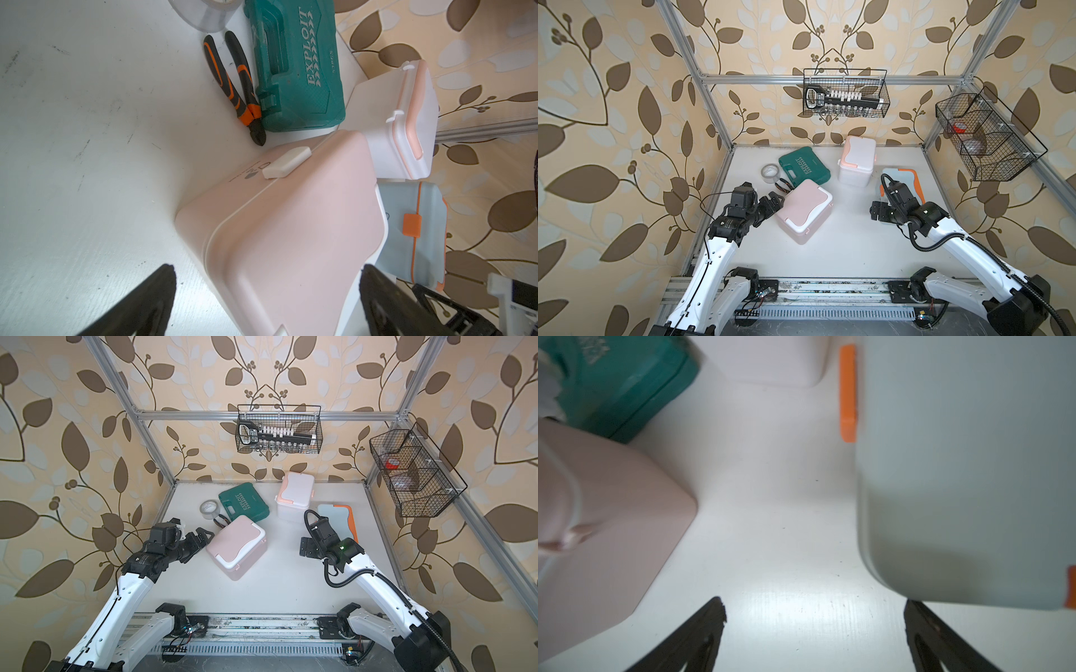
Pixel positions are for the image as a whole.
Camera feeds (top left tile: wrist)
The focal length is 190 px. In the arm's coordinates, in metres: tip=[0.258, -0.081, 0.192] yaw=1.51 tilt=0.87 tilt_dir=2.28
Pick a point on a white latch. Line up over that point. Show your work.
White latch: at (286, 161)
Going straight down, the gripper lands at: (240, 257)
Gap right in the picture ~ 0.060 m
Gap up in the picture ~ 0.063 m
Picture right, in the arm's axes = (cos(yaw), sin(yaw)) = (cos(1.51), sin(1.51)) = (0.061, 0.998)
Picture up, in the arm's axes = (-sin(yaw), cos(yaw)) = (-0.998, 0.061)
Move = gap right * picture right + gap up * picture up = 0.060 * (0.061, 0.998) + 0.063 * (-0.998, 0.061) = (-0.059, 0.064) m
New position = tip + move = (0.258, -0.081) + (-0.059, 0.064) = (0.199, -0.017) m
Distance to move = sqrt((-0.059)**2 + 0.064**2) = 0.087 m
Already lined up (within 0.02 m)? 0.087 >= 0.02, so no
